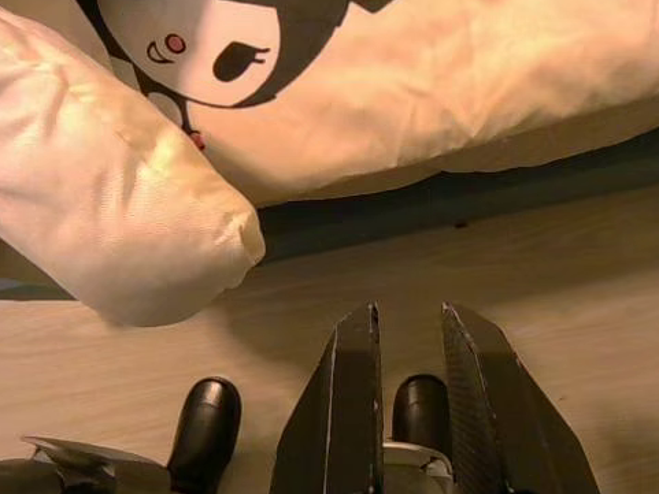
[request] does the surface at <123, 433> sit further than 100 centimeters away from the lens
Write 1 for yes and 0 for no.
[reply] 0
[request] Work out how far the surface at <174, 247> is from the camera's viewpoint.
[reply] 17.8 centimeters
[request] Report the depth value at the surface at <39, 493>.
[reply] 36.5 centimeters
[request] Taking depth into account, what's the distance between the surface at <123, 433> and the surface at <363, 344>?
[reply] 72.1 centimeters
